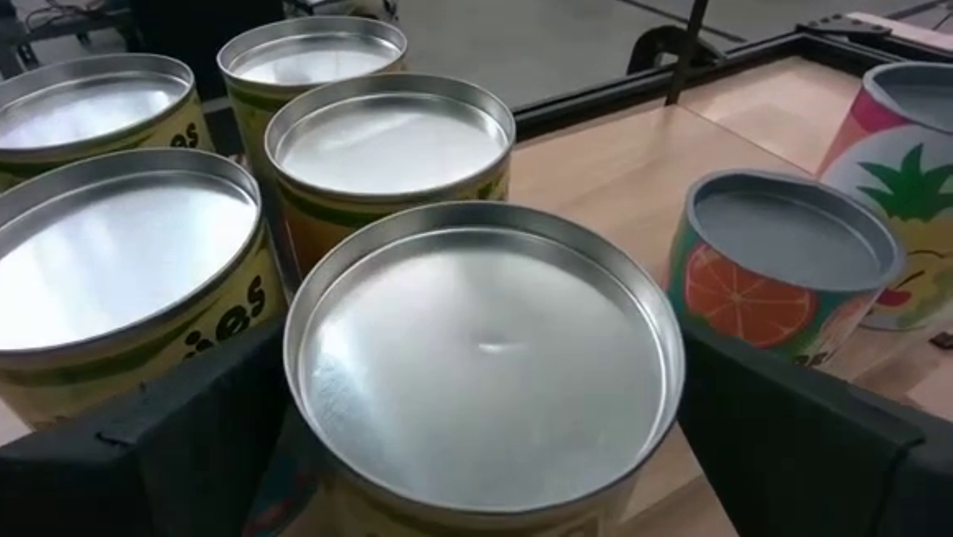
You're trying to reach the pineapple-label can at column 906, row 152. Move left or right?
Right, as far as I can tell.
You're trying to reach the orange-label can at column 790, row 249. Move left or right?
Right, as far as I can tell.
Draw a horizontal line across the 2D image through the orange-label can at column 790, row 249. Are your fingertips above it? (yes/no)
No.
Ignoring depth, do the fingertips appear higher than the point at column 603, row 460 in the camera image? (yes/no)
Yes.
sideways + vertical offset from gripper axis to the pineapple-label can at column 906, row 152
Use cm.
It's 14.9 cm right and 2.4 cm up.
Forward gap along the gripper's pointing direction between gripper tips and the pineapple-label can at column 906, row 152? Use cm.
It's 8.2 cm.
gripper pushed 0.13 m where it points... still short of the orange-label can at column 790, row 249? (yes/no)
no
